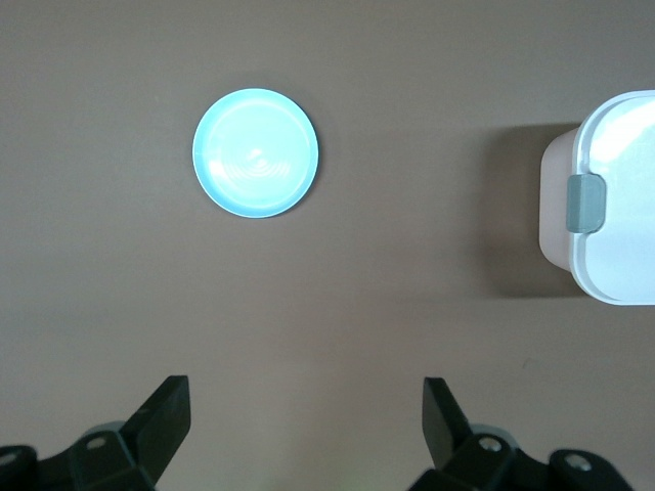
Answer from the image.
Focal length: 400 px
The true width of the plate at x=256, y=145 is 18 cm.
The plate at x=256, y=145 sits 59 cm from the camera.
